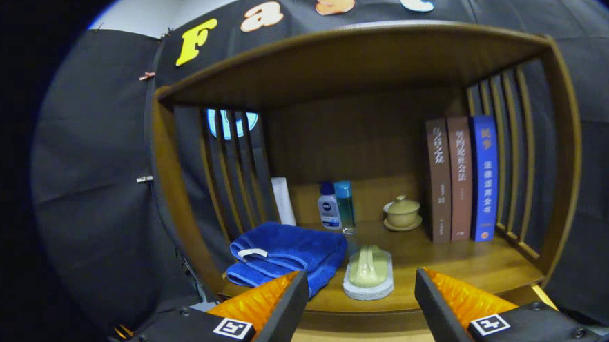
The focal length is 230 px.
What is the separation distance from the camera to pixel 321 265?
347mm

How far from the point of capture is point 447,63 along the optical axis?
253mm

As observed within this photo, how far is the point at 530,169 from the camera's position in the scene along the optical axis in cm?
21.0

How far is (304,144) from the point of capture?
0.592 meters

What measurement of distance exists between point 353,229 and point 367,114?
0.326m

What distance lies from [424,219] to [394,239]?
0.376 ft

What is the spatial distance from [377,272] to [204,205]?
1.082 metres

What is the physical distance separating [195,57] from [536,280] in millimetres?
1617

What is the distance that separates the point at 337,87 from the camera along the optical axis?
41.9 centimetres

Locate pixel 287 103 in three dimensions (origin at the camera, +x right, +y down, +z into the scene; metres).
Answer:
(-0.048, -0.189, 0.537)

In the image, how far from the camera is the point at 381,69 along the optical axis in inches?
12.28

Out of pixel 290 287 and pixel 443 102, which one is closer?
pixel 290 287

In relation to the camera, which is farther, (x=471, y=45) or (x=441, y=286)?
(x=471, y=45)

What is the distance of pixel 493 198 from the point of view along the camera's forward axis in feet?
0.958

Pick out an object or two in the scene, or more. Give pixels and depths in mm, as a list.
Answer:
- single pale scrubbing brush (369, 273): 276 mm

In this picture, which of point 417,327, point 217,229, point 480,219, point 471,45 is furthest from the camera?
point 217,229

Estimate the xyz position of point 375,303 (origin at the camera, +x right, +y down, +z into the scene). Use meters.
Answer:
(0.087, 0.212, 0.251)

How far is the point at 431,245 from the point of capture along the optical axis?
360 mm
